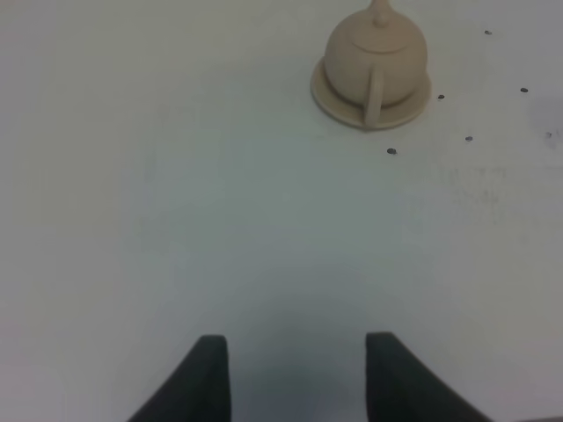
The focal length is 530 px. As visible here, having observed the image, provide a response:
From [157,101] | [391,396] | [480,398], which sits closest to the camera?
[391,396]

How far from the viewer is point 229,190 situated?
448 mm

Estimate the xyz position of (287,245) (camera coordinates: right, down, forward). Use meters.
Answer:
(0.001, 0.025, 0.421)

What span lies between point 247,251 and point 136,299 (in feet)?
0.292

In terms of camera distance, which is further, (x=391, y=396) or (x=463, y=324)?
(x=463, y=324)

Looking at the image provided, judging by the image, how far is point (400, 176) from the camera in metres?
0.467

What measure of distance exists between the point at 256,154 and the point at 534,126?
0.859ft

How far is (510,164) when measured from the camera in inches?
18.79

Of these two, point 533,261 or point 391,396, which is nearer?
point 391,396

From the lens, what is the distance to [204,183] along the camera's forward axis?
44.9 centimetres

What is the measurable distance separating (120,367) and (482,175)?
33.3cm

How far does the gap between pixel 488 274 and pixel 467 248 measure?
0.026m

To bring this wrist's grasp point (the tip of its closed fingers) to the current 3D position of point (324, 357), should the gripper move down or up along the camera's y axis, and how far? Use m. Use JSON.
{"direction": "down", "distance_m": 0.068}

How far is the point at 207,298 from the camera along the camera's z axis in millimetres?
390

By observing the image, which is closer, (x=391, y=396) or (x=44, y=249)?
(x=391, y=396)

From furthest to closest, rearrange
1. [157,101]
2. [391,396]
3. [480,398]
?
1. [157,101]
2. [480,398]
3. [391,396]

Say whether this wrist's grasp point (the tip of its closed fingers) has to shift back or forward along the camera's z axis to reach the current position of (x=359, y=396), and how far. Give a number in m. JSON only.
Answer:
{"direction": "forward", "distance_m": 0.229}

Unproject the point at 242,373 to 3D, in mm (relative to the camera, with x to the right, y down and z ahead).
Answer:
(-29, 107, 359)

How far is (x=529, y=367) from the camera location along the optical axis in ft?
1.213

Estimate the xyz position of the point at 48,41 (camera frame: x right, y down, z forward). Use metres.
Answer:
(-0.240, -0.175, 0.545)

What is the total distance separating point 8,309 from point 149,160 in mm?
160

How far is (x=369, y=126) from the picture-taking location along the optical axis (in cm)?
47.0

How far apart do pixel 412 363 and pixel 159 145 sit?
0.404 m

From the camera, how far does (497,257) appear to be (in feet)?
1.386

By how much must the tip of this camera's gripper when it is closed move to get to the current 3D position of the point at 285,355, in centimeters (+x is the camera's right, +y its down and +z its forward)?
(-0.4, 6.7, 24.4)

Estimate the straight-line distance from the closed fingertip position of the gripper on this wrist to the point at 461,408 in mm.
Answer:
42

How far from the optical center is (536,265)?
1.375 ft
